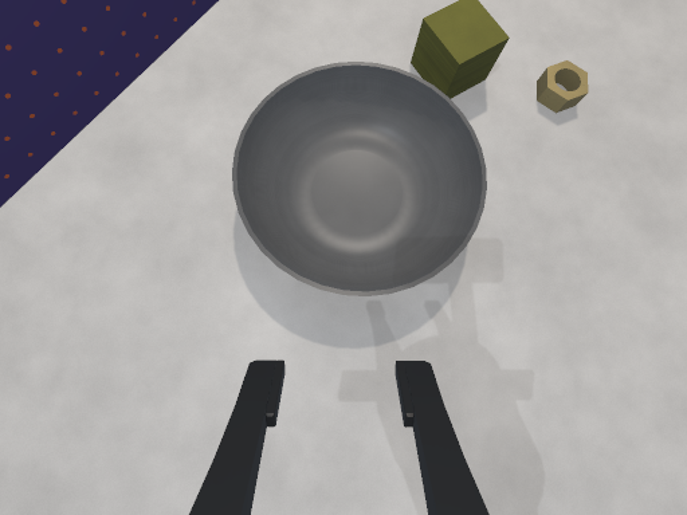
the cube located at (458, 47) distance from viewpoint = 28 cm
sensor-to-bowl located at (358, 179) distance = 30 cm
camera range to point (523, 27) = 35 cm
